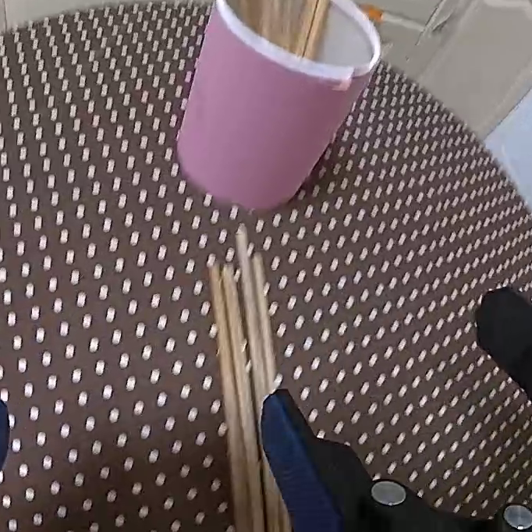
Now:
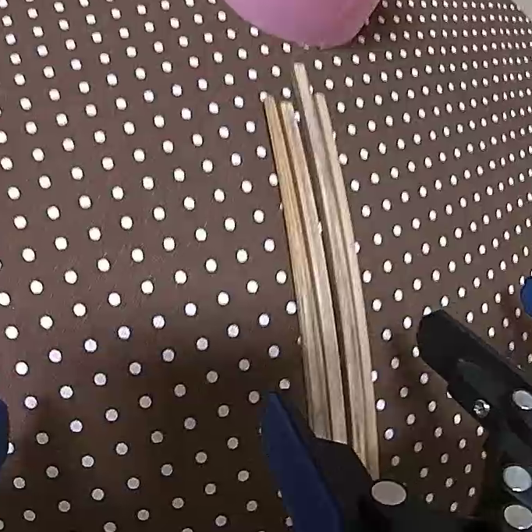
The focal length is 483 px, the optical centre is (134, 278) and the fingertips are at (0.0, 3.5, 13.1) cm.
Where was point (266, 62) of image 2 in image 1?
[215, 228]
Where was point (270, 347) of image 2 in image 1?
[205, 458]
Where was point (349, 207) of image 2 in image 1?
[273, 351]
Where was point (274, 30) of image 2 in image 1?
[225, 195]
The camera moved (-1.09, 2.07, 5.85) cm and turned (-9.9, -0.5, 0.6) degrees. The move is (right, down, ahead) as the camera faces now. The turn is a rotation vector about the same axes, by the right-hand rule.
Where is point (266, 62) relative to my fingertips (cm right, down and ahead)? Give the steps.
In image 1: (215, 228)
Lens distortion: too large to triangulate
Estimated depth ≈ 18.0 cm
Right of the camera ≈ 5.5 cm
Down from the camera ≈ -8.9 cm
Offset = (right, down, depth) − fingertips = (5.5, -8.9, 18.0) − (0.0, 3.5, 13.1) = (5.5, -12.4, 4.9) cm
Is that point where the fingertips would close? no
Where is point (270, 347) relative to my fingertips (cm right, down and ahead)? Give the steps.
In image 1: (205, 458)
Lens distortion: noticeable, but triangulation still works here
Corrected for the turn = (205, 458) rotated by (9.9, 0.5, -0.6) degrees = (207, 367)
Shift in x = 207 − 270 = -63 px
Pixels from centre = 207 − 134 = 73 px
Depth = (focal length × move right − pixels from centre × move ahead) / shift = (483 × (-1.09) − 73 × 5.85) / (-63) = (-526.47 − 427.05) / (-63) = -953.52 / (-63) = 15.1 cm
Right of the camera ≈ 4.4 cm
Down from the camera ≈ 2.2 cm
Offset = (right, down, depth) − fingertips = (4.4, 2.2, 15.1) − (0.0, 3.5, 13.1) = (4.4, -1.3, 2.0) cm
Is that point where the fingertips would close? no
